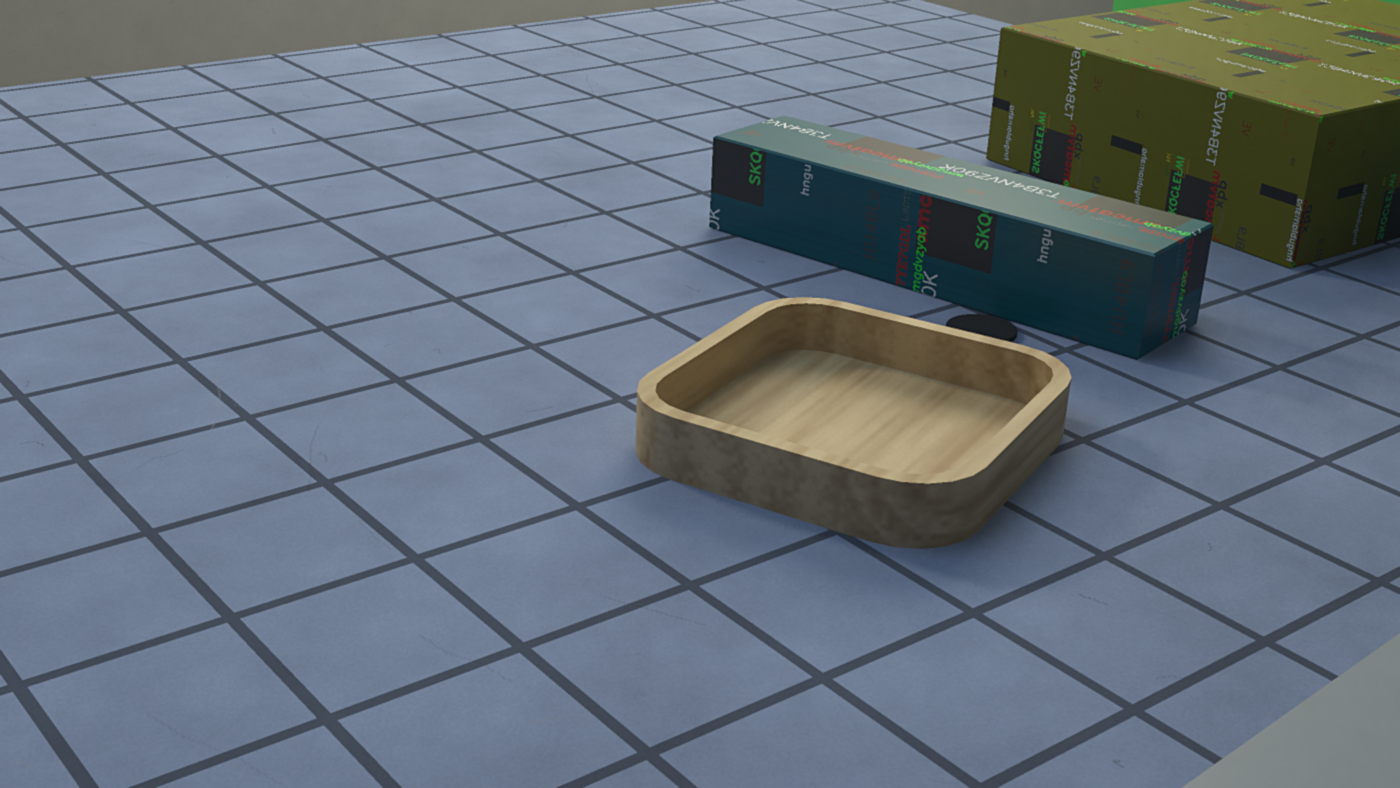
[request] Sanity check: how long is the box at pixel (964,232) really, in cm?
[reply] 19.1
[request] Which is at less depth: the tray or the box at pixel (964,232)?
[reply] tray
